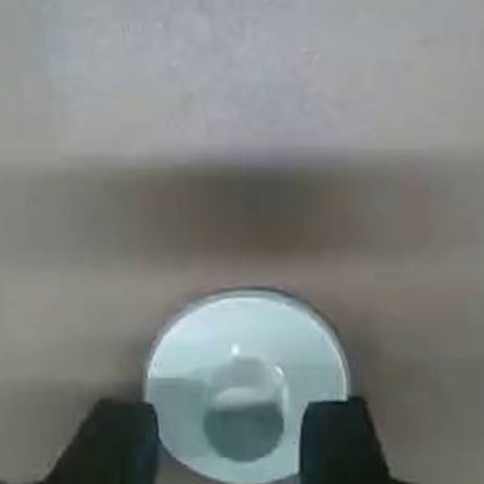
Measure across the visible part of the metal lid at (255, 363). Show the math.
True size ~ 6.2 cm
Edge pixels: (184, 465), (299, 301)
Size in the image = sqrt((299 - 184)**2 + (465 - 301)**2) = 200 px
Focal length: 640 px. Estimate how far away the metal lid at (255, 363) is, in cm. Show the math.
Depth = focal length * true size / size in the image = 640 * 6.2 / 200 = 19.8 cm
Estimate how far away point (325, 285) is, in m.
0.193
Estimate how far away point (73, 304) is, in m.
0.193
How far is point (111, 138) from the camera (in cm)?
18.5
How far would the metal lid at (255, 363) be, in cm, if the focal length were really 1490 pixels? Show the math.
Depth = focal length * true size / size in the image = 1490 * 6.2 / 200 = 46.2 cm
